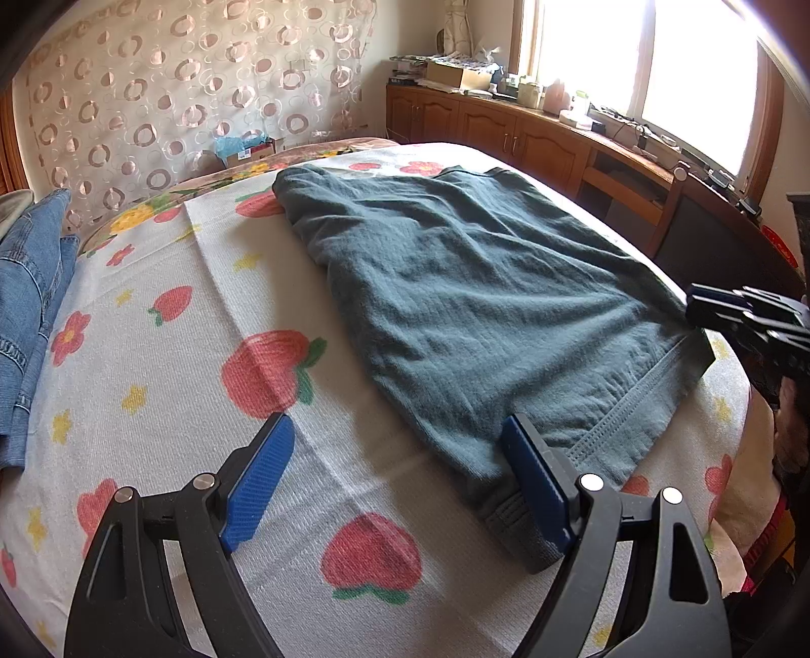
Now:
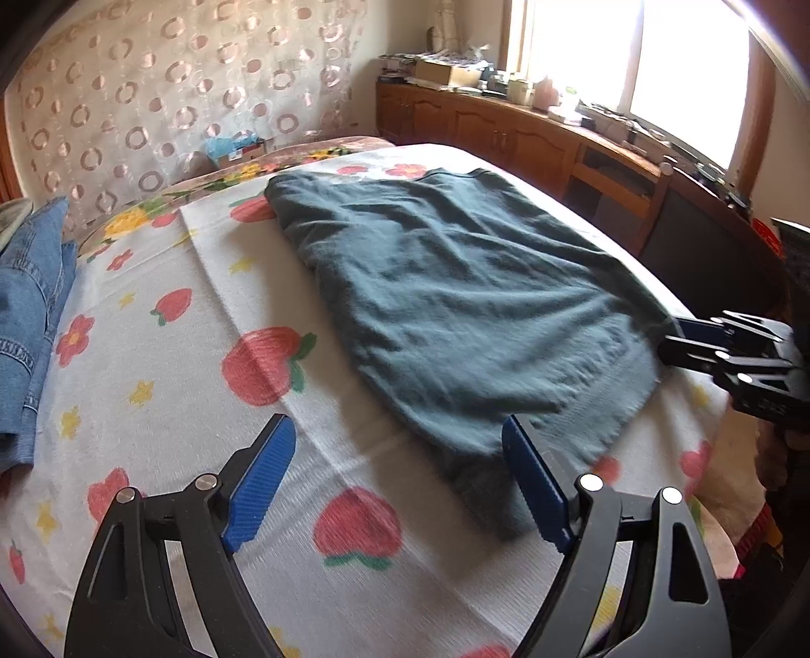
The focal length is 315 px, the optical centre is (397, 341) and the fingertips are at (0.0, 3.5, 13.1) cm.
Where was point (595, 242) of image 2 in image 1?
[620, 246]
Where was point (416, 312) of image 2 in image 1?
[438, 316]
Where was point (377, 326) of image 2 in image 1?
[395, 331]
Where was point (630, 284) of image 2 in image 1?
[657, 290]
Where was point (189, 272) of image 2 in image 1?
[190, 268]
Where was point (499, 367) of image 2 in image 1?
[527, 379]
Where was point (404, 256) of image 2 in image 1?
[424, 255]
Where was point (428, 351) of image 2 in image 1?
[451, 360]
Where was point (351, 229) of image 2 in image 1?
[365, 224]
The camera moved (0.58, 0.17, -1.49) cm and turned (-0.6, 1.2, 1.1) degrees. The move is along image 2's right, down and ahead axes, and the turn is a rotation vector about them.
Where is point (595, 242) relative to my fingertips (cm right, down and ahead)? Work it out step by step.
In image 1: (620, 246)
Lens distortion: too large to triangulate
Depth by eye ≈ 23.2 cm
Right of the camera ≈ 17.9 cm
Down from the camera ≈ -9.0 cm
From the fingertips = (right, down, depth) − fingertips = (17.9, -9.0, 23.2) − (0.0, 3.5, 13.1) = (17.9, -12.5, 10.1) cm
Would closing now pinch that exact spot? no
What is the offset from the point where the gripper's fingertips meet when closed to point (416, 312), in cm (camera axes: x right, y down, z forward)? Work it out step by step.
In image 1: (438, 316)
Lens distortion: small
Corrected for the turn = (438, 316) rotated by (0.6, -1.2, -1.1) degrees = (431, 312)
Disparity in x = 431 − 416 = 15 px
Pixels from centre = 431 − 397 = 34 px
Depth = (focal length × move right − pixels from centre × move ahead) ÷ disparity = (315 × 0.58 − 34 × (-1.49)) ÷ 15 = (182.7 − (-50.66)) ÷ 15 = 233.36 ÷ 15 = 15.6 cm
Right of the camera = (x − centre x) × depth ÷ focal length = (416 − 397) × 15.6 ÷ 315 = 0.9 cm
Down from the camera = (y − centre y) × depth ÷ focal length = (312 − 341) × 15.6 ÷ 315 = -1.4 cm
From the fingertips = (right, down, depth) − fingertips = (0.9, -1.4, 15.6) − (0.0, 3.5, 13.1) = (0.9, -4.9, 2.5) cm
Would closing now pinch that exact spot? no
